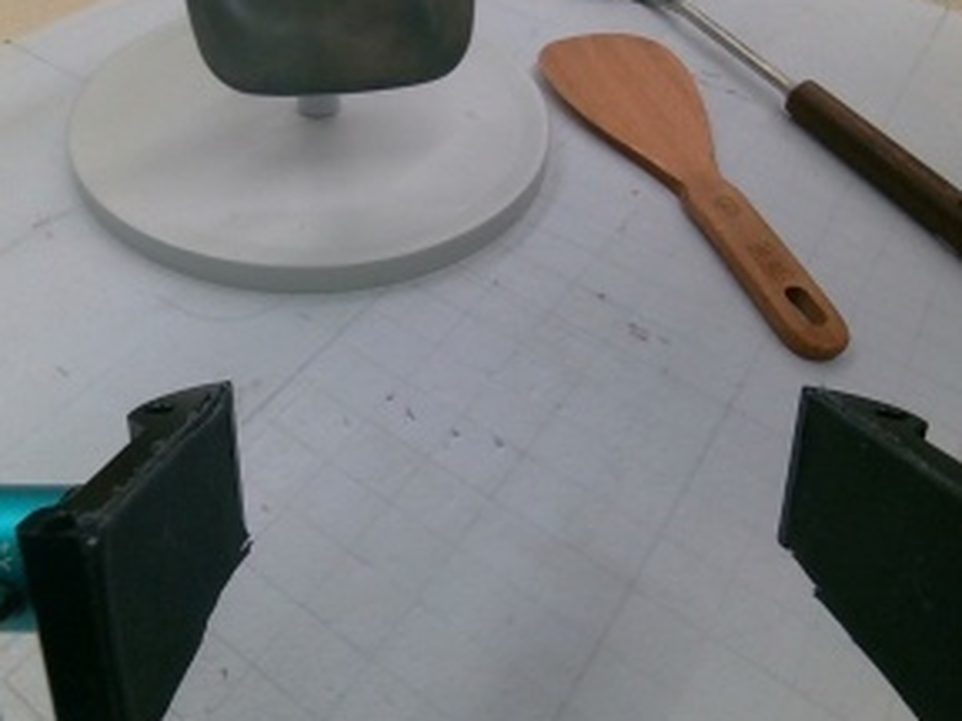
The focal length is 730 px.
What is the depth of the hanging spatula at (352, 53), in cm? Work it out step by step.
Real span ≈ 8.8 cm
Edge pixels: (202, 53), (465, 53)
Span in the image = 465 - 202 = 263 px
Distance = focal length · real span / span in the image = 730 · 8.8 / 263 = 24.4 cm
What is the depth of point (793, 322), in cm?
26.2
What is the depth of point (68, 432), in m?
0.226
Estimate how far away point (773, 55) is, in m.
0.400
